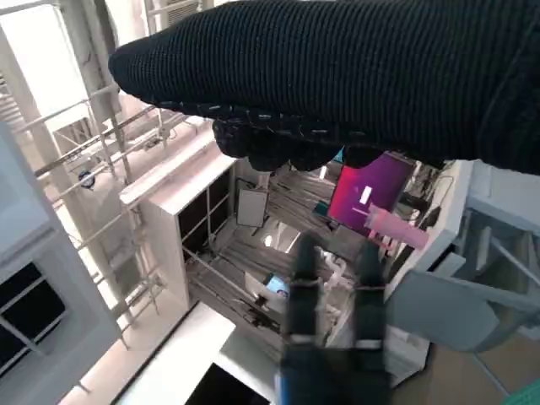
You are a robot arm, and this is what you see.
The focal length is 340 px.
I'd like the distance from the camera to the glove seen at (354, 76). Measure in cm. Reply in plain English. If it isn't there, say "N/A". The camera is 6.4 centimetres from the glove seen at (354, 76).
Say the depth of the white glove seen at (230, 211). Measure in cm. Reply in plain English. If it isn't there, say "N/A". N/A
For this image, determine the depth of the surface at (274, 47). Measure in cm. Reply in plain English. Approximately 6.8 centimetres.
